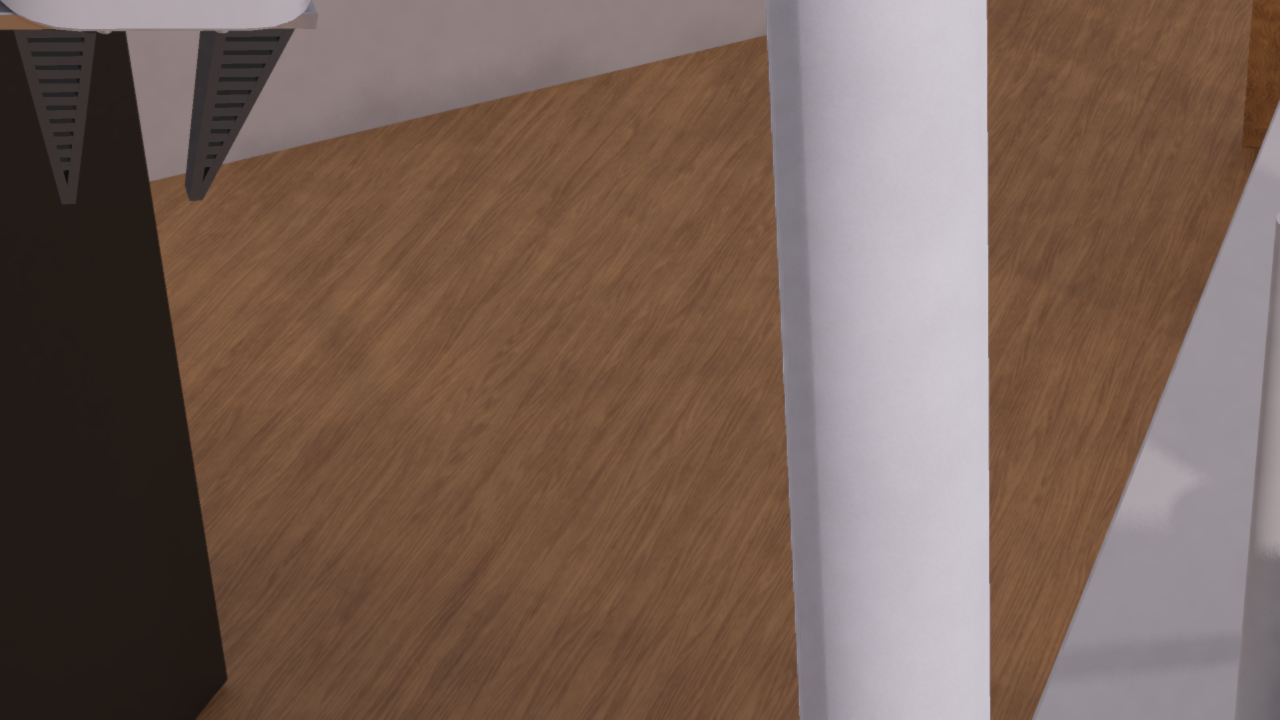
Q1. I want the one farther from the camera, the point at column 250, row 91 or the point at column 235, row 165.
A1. the point at column 235, row 165

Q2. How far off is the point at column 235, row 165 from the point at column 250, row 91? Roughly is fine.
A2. approx. 2.9 meters

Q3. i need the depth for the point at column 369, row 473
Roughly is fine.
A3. approx. 3.0 meters

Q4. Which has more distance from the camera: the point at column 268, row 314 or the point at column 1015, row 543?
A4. the point at column 268, row 314

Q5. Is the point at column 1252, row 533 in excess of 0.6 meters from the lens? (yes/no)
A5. yes

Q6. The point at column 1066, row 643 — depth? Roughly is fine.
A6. approx. 1.2 meters

